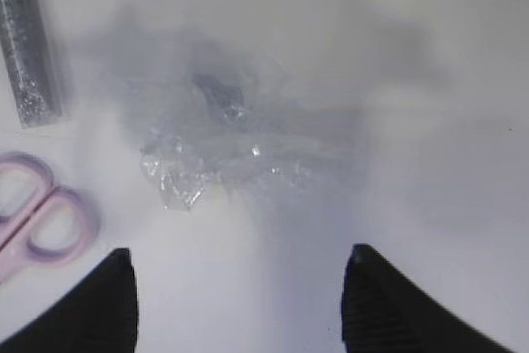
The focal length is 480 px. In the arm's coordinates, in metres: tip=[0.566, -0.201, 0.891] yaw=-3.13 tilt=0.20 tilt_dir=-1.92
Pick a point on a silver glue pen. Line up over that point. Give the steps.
Silver glue pen: at (19, 35)
Where the gripper would land: (218, 164)
Gap right in the image ≈ -0.078 m
Gap up in the image ≈ 0.055 m
Image right, in the arm's axes = (cos(yaw), sin(yaw)) = (cos(-3.13), sin(-3.13)) = (-1.000, -0.012)
Image up, in the arm's axes = (-sin(yaw), cos(yaw)) = (0.012, -1.000)
Move = gap right × image right + gap up × image up = -0.078 × (-1.000, -0.012) + 0.055 × (0.012, -1.000) = (0.079, -0.054) m
Goal = tip + move = (0.566, -0.201) + (0.079, -0.054) = (0.645, -0.255) m
Distance to move = √(0.079² + (-0.054)²) = 0.096 m
Lined up before the move (within 0.02 m)? 0.096 ≥ 0.02, so no
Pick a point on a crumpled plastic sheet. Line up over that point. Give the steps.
Crumpled plastic sheet: at (226, 153)
Where the gripper would land: (218, 164)
Gap right in the image ≈ 0.004 m
Gap up in the image ≈ 0.005 m
Image right, in the arm's axes = (cos(yaw), sin(yaw)) = (cos(-3.13), sin(-3.13)) = (-1.000, -0.012)
Image up, in the arm's axes = (-sin(yaw), cos(yaw)) = (0.012, -1.000)
Move = gap right × image right + gap up × image up = 0.004 × (-1.000, -0.012) + 0.005 × (0.012, -1.000) = (-0.004, -0.005) m
Goal = tip + move = (0.566, -0.201) + (-0.004, -0.005) = (0.562, -0.206) m
Distance to move = √((-0.004)² + (-0.005)²) = 0.006 m
Lined up before the move (within 0.02 m)? 0.006 < 0.02, so yes
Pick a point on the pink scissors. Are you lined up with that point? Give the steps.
Pink scissors: at (11, 232)
Where the gripper would land: (218, 164)
Gap right in the image ≈ -0.089 m
Gap up in the image ≈ -0.027 m
Image right, in the arm's axes = (cos(yaw), sin(yaw)) = (cos(-3.13), sin(-3.13)) = (-1.000, -0.012)
Image up, in the arm's axes = (-sin(yaw), cos(yaw)) = (0.012, -1.000)
Move = gap right × image right + gap up × image up = -0.089 × (-1.000, -0.012) + (-0.027) × (0.012, -1.000) = (0.089, 0.028) m
Goal = tip + move = (0.566, -0.201) + (0.089, 0.028) = (0.655, -0.173) m
Distance to move = √(0.089² + 0.028²) = 0.093 m
Lined up (within 0.02 m)? 0.093 ≥ 0.02, so no
